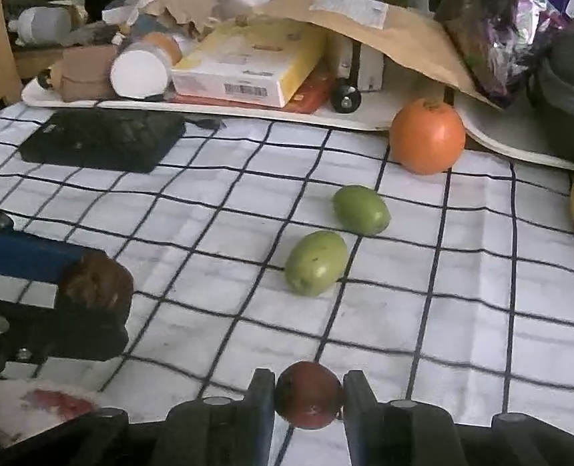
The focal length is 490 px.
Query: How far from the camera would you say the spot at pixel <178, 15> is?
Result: Looks like 42.4 cm.
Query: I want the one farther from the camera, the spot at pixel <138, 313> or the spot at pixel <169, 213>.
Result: The spot at pixel <169, 213> is further away.
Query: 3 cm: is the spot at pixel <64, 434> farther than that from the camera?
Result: yes
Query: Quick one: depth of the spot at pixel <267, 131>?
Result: The camera is 38.8 cm from the spot at pixel <267, 131>.
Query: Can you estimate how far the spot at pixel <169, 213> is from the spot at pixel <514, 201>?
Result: Estimated: 22.9 cm.
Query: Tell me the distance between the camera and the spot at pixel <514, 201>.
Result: Estimated at 30.8 cm.
